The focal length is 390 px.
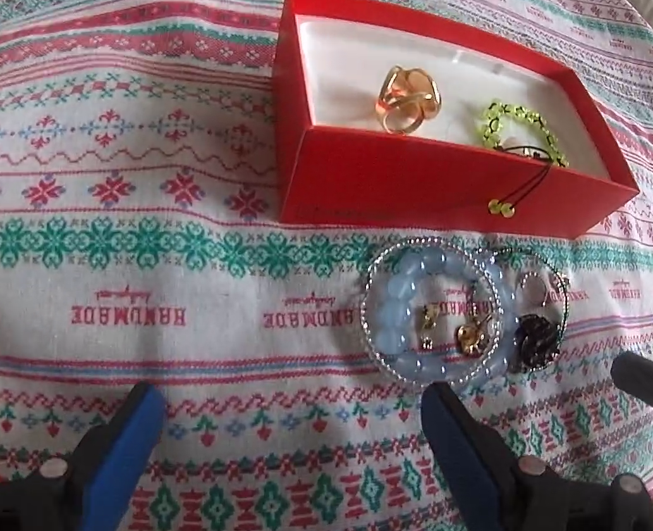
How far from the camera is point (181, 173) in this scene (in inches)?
5.54

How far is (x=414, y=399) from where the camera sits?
0.144 meters

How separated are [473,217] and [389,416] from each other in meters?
0.093

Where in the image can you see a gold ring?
[406,99]

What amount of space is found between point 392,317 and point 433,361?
2.5 centimetres

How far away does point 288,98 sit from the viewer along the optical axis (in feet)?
0.448

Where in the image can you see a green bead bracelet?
[521, 131]

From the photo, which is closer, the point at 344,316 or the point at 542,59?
the point at 344,316

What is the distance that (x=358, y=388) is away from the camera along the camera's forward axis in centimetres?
13.9

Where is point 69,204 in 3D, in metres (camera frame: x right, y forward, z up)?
(-0.093, 0.119, 0.024)

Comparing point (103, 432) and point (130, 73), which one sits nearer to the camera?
point (103, 432)

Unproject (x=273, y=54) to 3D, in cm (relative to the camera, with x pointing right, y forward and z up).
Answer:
(-2.7, 19.3, 11.7)

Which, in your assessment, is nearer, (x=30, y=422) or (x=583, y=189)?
(x=30, y=422)

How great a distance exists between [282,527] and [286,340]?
0.216 ft

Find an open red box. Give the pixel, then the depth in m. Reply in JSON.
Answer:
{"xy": [432, 199], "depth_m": 0.149}

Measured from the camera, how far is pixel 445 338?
15.7 cm

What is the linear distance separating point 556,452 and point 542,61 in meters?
0.210

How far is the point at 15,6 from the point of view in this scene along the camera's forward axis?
0.489 ft

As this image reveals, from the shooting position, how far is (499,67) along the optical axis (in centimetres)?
18.1

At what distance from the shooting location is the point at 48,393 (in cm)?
10.2
